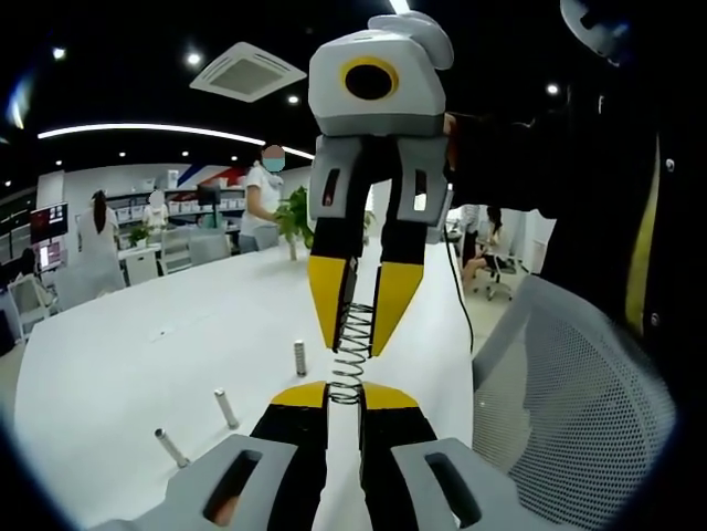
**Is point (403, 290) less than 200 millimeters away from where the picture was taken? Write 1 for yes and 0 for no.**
1

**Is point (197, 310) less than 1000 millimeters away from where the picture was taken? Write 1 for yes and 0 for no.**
1

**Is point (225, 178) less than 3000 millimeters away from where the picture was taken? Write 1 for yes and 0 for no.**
0

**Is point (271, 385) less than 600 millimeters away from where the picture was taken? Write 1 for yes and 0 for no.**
1

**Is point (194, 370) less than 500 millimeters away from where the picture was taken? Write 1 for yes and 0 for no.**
1

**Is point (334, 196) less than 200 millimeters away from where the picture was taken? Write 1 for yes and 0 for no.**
1

